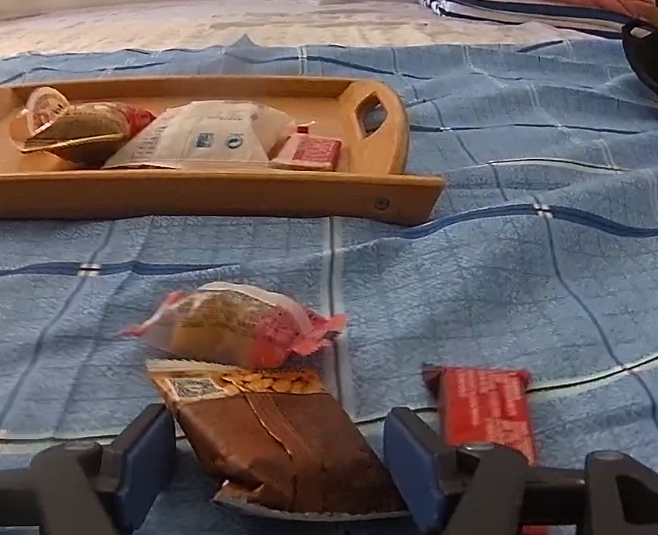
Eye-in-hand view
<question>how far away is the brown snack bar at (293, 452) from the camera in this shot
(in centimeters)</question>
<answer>12.9 centimeters from the camera.</answer>
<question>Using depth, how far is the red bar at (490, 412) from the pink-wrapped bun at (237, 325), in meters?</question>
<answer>I get 0.084 meters.</answer>
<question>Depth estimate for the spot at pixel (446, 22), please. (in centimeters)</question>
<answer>Looks like 119.1 centimeters.</answer>
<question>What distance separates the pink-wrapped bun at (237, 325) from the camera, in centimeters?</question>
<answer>The camera is 18.9 centimeters from the pink-wrapped bun at (237, 325).</answer>
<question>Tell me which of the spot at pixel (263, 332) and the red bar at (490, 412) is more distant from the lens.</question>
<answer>The spot at pixel (263, 332) lies farther out.</answer>
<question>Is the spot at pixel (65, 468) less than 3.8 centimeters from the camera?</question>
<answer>no</answer>
